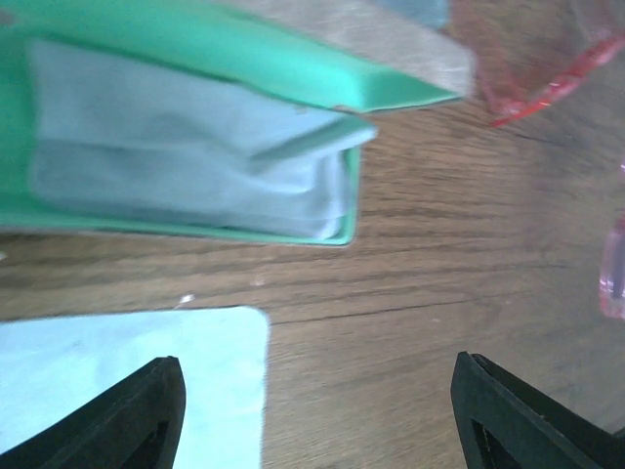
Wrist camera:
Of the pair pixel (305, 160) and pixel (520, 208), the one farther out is pixel (520, 208).
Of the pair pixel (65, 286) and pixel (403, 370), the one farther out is pixel (403, 370).
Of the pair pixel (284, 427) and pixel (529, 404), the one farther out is pixel (284, 427).
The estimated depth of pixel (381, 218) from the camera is 9 inches.
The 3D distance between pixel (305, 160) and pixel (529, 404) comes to 5 inches.
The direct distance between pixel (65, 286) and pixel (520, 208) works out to 12 inches.
